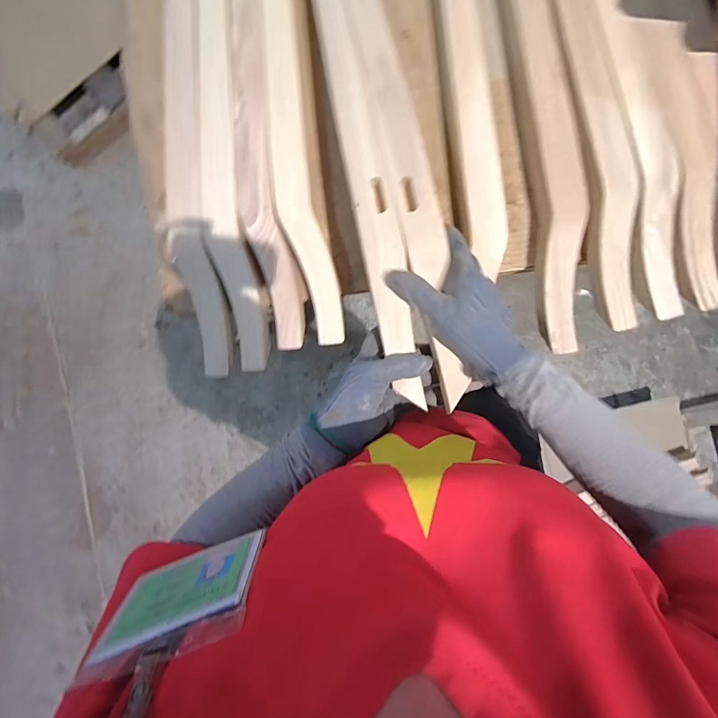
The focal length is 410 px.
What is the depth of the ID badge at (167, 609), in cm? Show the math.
Opposite edges: (68, 690), (264, 529)
True span ≈ 15.7 cm
Span in pixels = √((264 - 68)² + (690 - 529)²) = 254 px
Distance = focal length · true span / span in pixels = 410 · 15.7 / 254 = 25.3 cm
